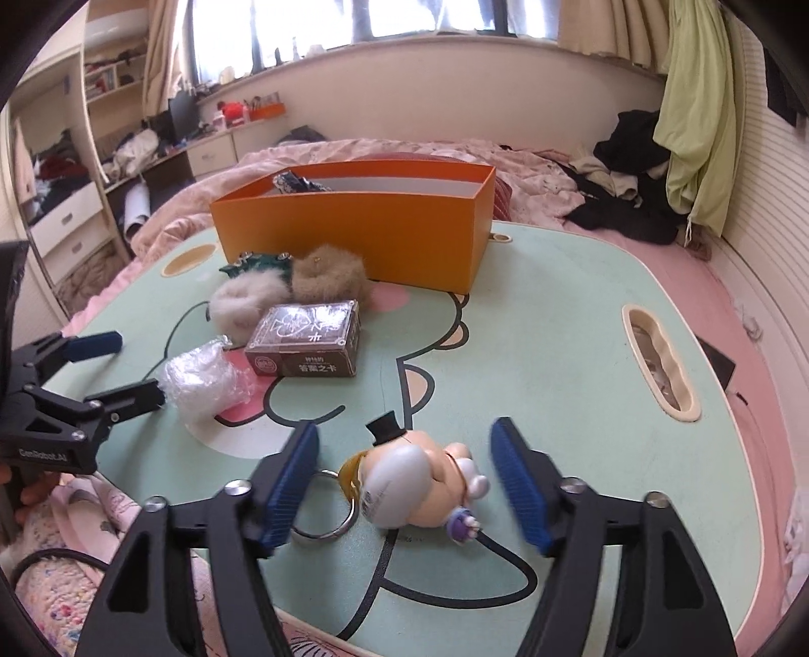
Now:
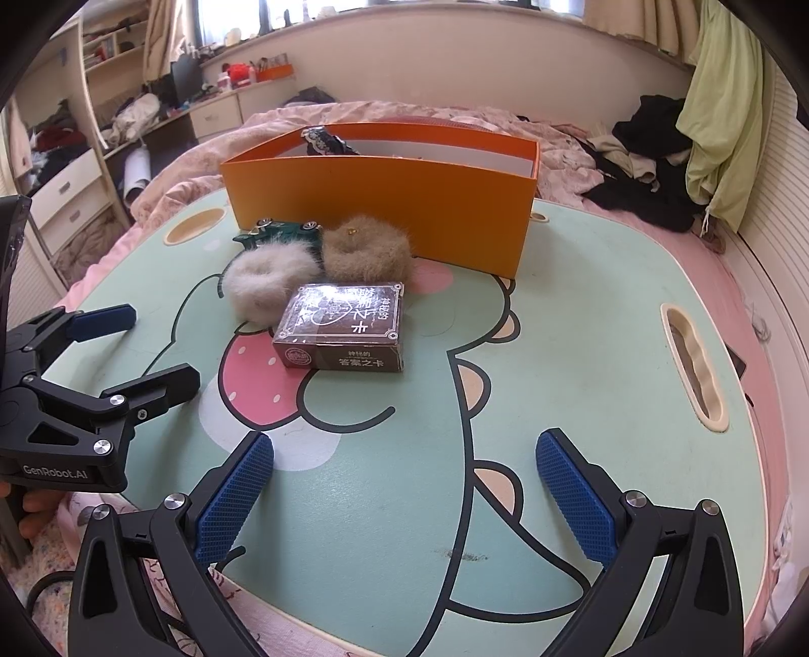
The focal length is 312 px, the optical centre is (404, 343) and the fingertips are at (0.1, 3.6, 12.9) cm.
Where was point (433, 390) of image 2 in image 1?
[381, 391]
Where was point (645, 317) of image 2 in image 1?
[604, 318]
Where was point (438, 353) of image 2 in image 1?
[388, 360]
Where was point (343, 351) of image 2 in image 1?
[301, 357]
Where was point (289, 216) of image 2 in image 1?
[268, 248]
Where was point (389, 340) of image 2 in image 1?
[338, 346]
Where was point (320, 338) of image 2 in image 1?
[281, 347]
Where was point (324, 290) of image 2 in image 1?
[290, 309]
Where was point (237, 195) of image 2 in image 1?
[224, 231]
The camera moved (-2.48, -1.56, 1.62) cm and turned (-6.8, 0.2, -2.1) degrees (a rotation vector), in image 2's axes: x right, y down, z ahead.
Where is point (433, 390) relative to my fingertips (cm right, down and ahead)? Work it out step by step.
Same point in image 1: (381, 391)
Lens distortion: small
With the camera's turn undone = (381, 391) rotated by (6.8, -0.2, 2.1) degrees = (379, 353)
Disparity in x = 379 - 433 = -54 px
Pixels from centre = 379 - 404 = -25 px
Depth = (focal length · move right - pixels from centre · move ahead) / disparity = (312 · (-2.48) - (-25) · 1.62) / (-54) = (-773.76 - (-40.5)) / (-54) = -733.26 / (-54) = 13.6 cm
Right of the camera = (x - centre x) · depth / focal length = (433 - 404) · 13.6 / 312 = 1.3 cm
Down from the camera = (y - centre y) · depth / focal length = (390 - 343) · 13.6 / 312 = 2.0 cm
Offset = (right, down, depth) - fingertips = (1.3, 2.0, 13.6) - (0.1, 3.6, 12.9) = (1.2, -1.6, 0.7) cm
Would the fingertips close on that exact spot? maybe
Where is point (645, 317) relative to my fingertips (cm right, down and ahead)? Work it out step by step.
Same point in image 1: (604, 318)
Lens distortion: too large to triangulate
Depth ≈ 16.4 cm
Right of the camera ≈ 16.3 cm
Down from the camera ≈ -1.8 cm
Offset = (right, down, depth) - fingertips = (16.3, -1.8, 16.4) - (0.1, 3.6, 12.9) = (16.2, -5.4, 3.5) cm
Would the fingertips close on that exact spot? no
